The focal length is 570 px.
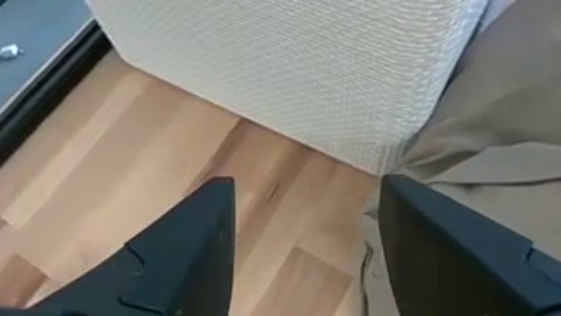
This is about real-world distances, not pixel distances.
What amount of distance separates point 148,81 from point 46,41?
124.6 centimetres

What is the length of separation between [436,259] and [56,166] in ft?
1.282

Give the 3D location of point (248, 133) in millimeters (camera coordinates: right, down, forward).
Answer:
(-25, -19, 427)

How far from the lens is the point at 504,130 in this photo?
1.112ft

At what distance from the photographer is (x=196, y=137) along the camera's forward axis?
0.428 metres

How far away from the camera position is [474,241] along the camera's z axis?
80 mm

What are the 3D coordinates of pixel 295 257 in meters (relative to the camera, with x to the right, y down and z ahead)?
(0.009, 0.065, 0.381)

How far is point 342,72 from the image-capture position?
29.9 cm

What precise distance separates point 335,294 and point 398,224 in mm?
277

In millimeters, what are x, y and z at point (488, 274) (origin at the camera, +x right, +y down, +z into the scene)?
(25, 14, 71)

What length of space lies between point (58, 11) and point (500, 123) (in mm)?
1533

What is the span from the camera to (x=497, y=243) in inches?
3.14

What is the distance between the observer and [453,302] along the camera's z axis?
0.263ft

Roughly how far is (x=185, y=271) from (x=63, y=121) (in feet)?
1.343

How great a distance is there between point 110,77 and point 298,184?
0.603ft

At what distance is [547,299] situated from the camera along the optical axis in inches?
2.54

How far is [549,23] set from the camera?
34.1 cm

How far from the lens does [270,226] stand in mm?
392
